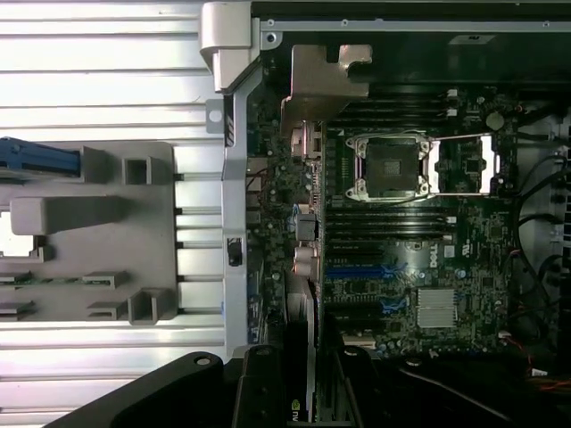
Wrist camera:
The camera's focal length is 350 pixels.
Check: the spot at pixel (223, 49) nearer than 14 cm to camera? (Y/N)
N.
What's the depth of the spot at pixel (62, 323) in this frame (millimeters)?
414
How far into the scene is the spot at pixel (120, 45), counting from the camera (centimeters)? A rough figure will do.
39
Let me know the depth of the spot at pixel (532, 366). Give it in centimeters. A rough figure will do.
37
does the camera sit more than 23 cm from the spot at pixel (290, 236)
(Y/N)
Y.
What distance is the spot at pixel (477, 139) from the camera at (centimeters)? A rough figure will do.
38
